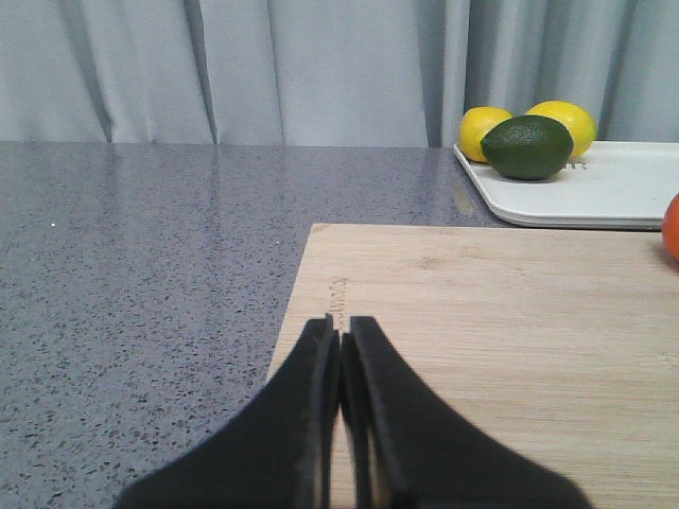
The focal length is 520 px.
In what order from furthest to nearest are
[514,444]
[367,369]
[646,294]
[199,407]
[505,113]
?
1. [505,113]
2. [646,294]
3. [199,407]
4. [514,444]
5. [367,369]

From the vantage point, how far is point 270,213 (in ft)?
1.480

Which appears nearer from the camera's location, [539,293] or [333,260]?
[539,293]

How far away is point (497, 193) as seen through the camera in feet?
1.633

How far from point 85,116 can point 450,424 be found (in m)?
0.700

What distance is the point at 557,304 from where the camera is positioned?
283 millimetres

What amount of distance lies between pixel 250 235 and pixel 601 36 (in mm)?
508

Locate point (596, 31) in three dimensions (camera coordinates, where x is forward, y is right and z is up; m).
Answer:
(0.632, 0.309, 0.241)

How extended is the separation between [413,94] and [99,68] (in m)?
0.386

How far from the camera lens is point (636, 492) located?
0.174 m

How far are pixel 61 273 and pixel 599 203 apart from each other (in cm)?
43.9

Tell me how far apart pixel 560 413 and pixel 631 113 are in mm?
609

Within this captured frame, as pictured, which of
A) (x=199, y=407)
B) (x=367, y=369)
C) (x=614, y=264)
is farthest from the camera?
(x=614, y=264)

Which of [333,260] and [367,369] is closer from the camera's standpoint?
[367,369]

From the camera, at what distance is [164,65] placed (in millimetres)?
634

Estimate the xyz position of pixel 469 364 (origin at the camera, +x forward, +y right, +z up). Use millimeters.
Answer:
(236, 58, -60)

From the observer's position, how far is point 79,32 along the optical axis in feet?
2.034

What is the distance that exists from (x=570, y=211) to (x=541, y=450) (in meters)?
0.304

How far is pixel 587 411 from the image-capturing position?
0.209m

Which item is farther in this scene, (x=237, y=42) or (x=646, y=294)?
(x=237, y=42)

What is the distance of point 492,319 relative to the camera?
0.885 ft

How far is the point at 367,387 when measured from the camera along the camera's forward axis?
0.088 m

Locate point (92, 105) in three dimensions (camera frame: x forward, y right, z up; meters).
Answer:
(0.657, -0.310, 0.157)
